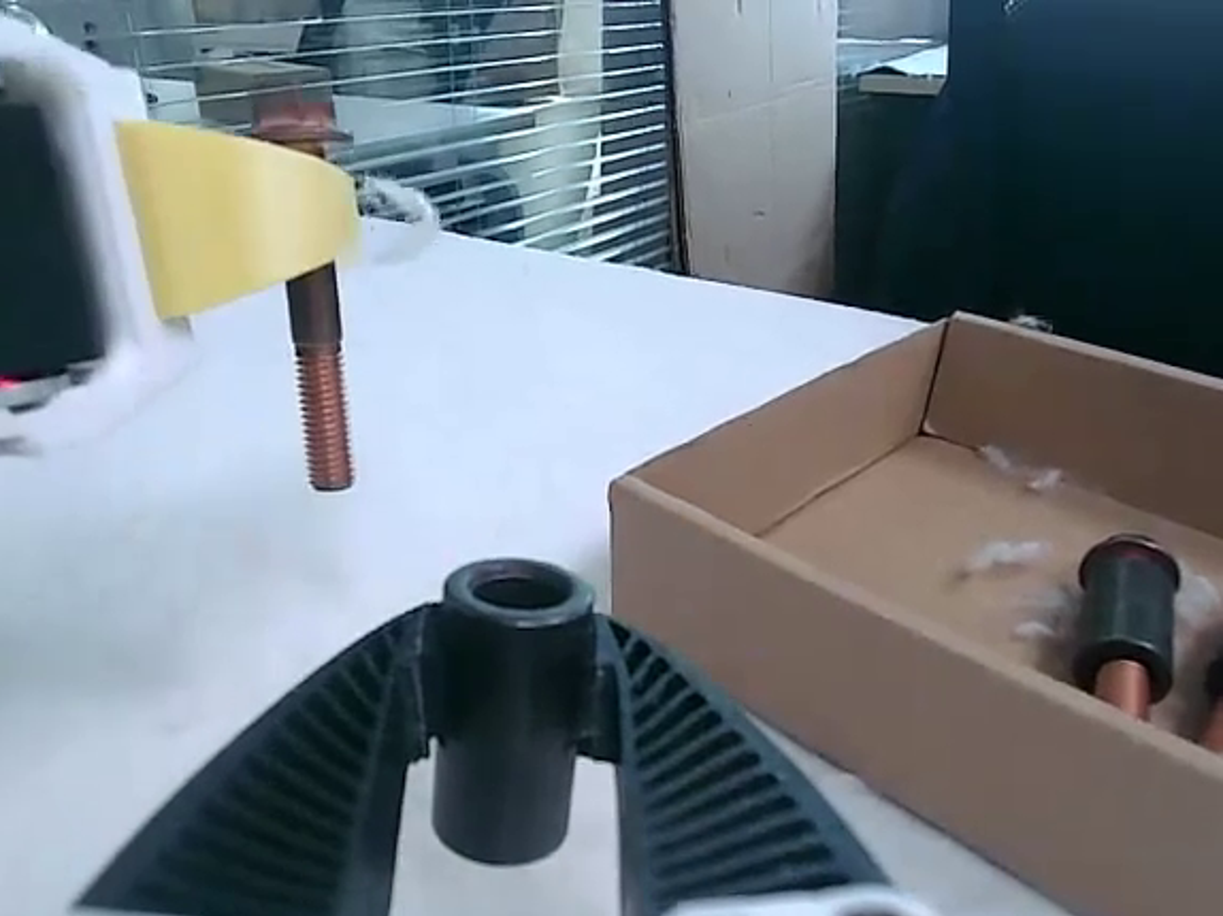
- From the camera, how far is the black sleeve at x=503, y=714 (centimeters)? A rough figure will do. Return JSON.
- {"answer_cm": 12}
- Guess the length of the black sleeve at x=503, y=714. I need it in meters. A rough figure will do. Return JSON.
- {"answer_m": 0.04}
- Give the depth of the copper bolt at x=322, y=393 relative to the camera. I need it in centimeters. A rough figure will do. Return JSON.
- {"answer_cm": 19}
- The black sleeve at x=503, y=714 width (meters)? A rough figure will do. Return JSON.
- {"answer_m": 0.02}
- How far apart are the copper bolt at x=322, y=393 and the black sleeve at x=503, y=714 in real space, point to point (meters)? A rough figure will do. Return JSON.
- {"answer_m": 0.09}
